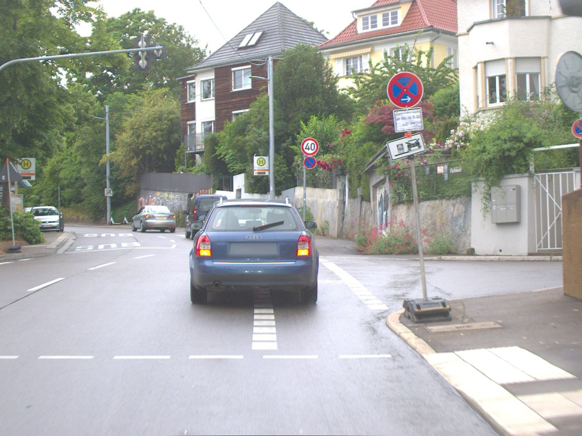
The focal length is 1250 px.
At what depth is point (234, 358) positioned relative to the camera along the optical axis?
1156 centimetres

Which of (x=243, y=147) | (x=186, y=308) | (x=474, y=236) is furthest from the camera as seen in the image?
(x=243, y=147)

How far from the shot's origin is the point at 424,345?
1218 cm

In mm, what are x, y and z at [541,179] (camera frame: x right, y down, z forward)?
(6000, -912, 29922)

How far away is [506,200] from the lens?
30300 mm

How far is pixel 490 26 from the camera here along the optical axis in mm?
48941

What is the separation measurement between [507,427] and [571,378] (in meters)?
1.73

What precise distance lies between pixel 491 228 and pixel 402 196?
4.62m

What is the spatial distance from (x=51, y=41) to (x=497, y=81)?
18320 mm

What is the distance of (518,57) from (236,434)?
4183 centimetres

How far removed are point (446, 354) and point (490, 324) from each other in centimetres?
206

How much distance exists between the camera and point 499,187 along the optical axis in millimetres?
30543

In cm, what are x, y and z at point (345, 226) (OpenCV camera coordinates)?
(211, 32, 4801)

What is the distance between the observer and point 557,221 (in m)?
30.3

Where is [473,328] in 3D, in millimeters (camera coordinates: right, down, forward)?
(1914, 1158, 13133)

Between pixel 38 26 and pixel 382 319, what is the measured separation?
30.9m

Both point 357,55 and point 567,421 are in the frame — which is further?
point 357,55

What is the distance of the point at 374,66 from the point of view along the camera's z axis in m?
71.6

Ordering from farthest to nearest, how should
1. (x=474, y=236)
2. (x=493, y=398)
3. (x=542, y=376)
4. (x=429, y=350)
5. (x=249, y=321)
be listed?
(x=474, y=236)
(x=249, y=321)
(x=429, y=350)
(x=542, y=376)
(x=493, y=398)

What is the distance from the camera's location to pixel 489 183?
30.9 metres

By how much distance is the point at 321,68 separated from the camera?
60134 mm

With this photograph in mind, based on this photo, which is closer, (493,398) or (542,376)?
(493,398)
